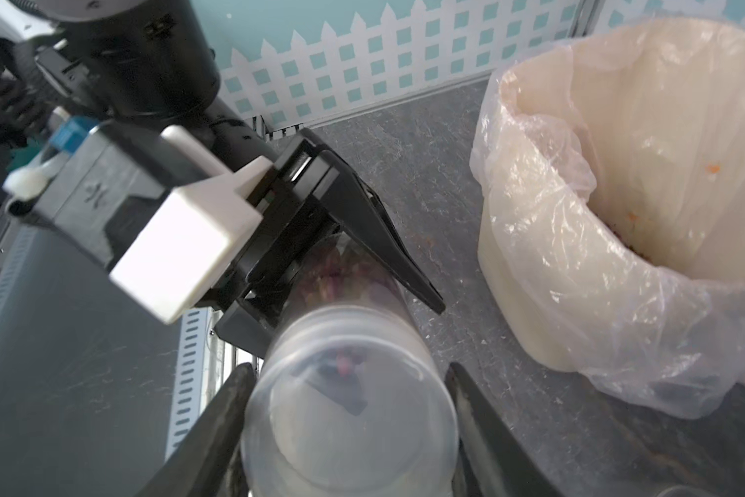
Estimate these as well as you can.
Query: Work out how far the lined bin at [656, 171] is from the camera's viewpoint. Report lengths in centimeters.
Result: About 34.6 centimetres.
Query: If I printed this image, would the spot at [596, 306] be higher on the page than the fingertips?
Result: Yes.
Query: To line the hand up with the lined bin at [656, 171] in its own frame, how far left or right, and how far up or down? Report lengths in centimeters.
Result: Move 31.5 centimetres to the right and 4.0 centimetres down.
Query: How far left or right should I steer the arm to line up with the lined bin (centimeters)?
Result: Should be 31.5 centimetres to the right.
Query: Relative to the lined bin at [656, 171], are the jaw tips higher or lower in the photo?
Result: In the photo, the jaw tips appear lower than the lined bin at [656, 171].
